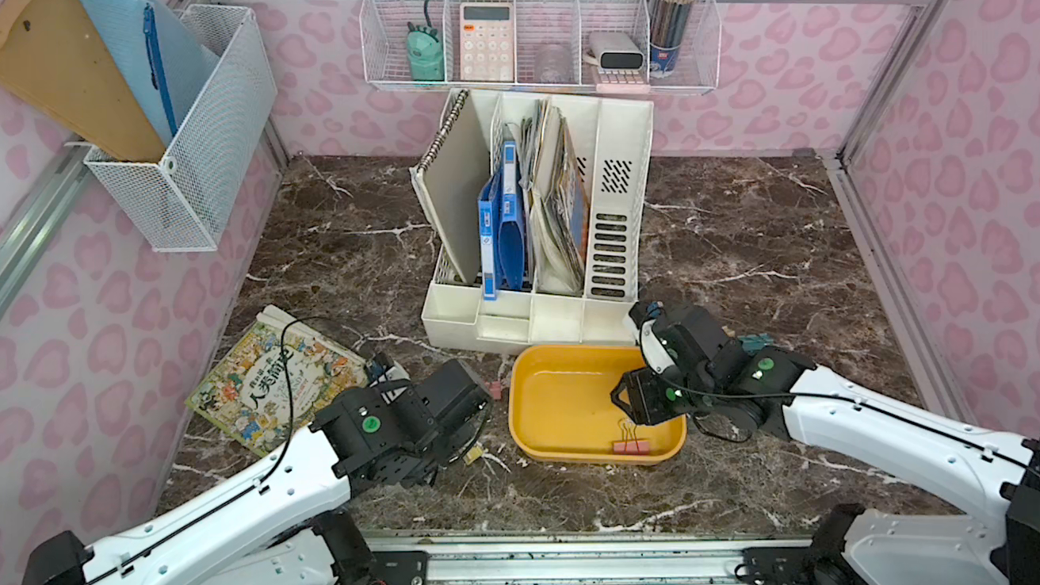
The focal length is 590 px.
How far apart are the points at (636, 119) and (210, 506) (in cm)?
74.3
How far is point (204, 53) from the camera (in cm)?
86.7
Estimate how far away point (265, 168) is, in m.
1.22
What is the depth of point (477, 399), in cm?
59.7
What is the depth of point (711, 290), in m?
1.02
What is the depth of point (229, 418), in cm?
88.9
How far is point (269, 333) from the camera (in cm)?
96.9
